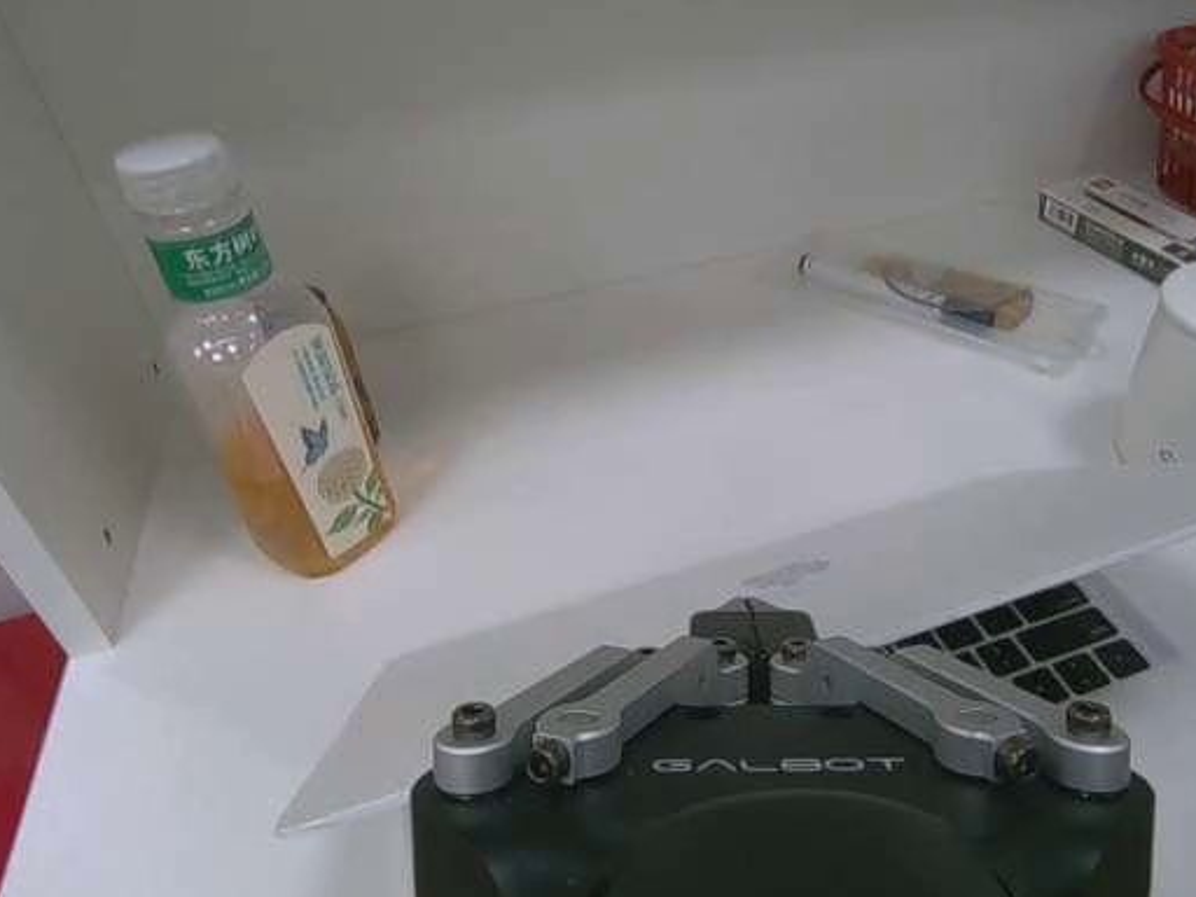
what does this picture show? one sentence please a robot gripper in front of a white shelf that holds a half-full drink bottle, a laptop, a clear plastic packet and a few other items.
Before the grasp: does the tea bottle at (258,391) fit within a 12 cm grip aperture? Yes
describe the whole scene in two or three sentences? a dark gripper with silver linkages reaches toward a white shelf. a clear bottle with a green neck label and amber liquid stands on the left, and a partly open silver laptop with black keys sits near the front. toward the right there's a clear packet, a white container, some small boxes and part of a red basket.
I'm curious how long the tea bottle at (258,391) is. 20.2 cm
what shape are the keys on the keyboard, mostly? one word rectangular
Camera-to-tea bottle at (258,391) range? 38.0 cm
